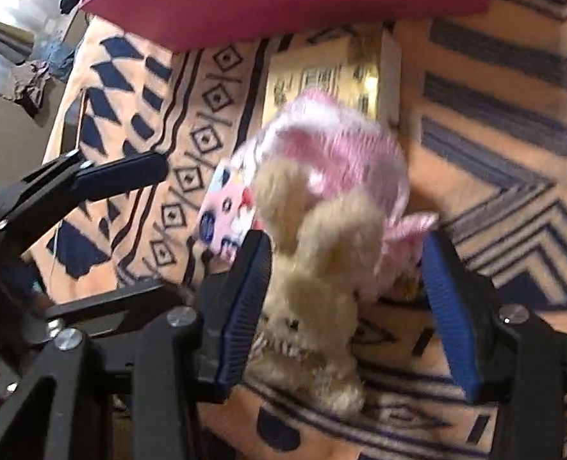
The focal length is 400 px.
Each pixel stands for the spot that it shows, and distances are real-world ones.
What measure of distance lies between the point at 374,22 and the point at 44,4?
9.001 ft

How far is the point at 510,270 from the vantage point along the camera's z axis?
0.142m

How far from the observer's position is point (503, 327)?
0.074 metres

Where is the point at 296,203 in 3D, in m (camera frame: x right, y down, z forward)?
(0.005, -0.009, 0.135)

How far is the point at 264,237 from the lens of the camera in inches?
4.71

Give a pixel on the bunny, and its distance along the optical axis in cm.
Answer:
[310,285], 13.5 cm

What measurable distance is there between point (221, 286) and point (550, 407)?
79 millimetres

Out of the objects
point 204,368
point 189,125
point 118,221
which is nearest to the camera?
point 204,368

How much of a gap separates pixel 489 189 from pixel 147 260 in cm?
25.8

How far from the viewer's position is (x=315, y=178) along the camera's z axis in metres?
0.154

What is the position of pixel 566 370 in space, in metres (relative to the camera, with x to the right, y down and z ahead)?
(0.054, 0.033, 0.062)

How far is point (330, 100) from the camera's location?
0.471ft

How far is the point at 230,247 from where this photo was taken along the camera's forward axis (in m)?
0.210

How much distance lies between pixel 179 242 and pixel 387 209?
0.588ft

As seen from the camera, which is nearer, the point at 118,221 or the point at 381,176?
the point at 381,176

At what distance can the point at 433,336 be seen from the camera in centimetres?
16.0

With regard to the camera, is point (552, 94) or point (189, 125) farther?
point (189, 125)

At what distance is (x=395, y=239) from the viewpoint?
0.142 m
